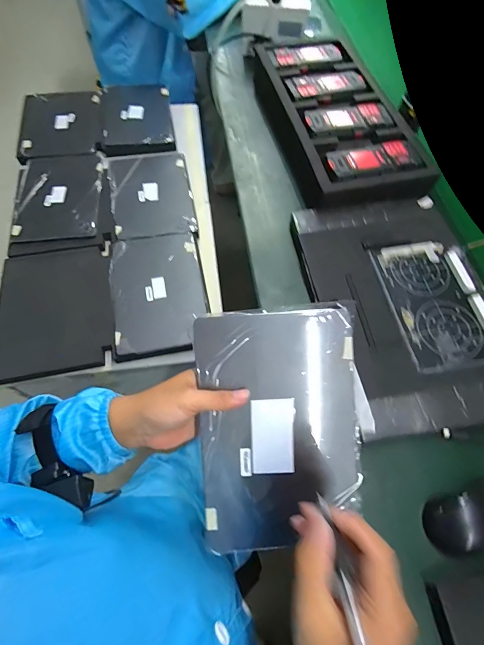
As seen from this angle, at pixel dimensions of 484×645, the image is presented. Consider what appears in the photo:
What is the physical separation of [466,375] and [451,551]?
0.700 ft

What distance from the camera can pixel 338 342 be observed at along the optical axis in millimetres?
349

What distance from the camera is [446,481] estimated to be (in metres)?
0.413

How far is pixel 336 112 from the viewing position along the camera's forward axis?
2.081ft

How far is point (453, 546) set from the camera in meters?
0.379

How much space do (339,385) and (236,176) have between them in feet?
1.590

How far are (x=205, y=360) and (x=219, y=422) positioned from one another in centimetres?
6.7

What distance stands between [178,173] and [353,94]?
40.5 centimetres

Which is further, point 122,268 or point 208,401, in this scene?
point 122,268

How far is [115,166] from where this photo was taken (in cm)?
76.7

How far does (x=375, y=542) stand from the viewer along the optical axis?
0.238m

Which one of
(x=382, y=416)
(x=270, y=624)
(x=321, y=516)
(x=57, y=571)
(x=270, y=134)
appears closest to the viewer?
(x=57, y=571)

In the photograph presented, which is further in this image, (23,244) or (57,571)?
(23,244)

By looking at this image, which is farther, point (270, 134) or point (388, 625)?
point (270, 134)

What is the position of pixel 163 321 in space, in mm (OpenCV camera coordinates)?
(-143, -2, 595)

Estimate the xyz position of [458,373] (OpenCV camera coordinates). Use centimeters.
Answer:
(29.5, 7.0, 44.4)

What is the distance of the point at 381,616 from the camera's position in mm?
219

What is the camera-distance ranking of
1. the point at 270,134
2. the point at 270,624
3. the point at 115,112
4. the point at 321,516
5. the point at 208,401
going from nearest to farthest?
the point at 321,516 → the point at 208,401 → the point at 270,624 → the point at 270,134 → the point at 115,112

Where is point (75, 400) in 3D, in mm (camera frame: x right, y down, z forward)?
(-175, 82, 343)

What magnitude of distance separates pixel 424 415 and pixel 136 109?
96.4cm

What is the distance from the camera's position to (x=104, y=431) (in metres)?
0.335

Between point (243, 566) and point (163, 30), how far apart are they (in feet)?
4.556

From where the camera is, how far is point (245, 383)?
0.348 meters
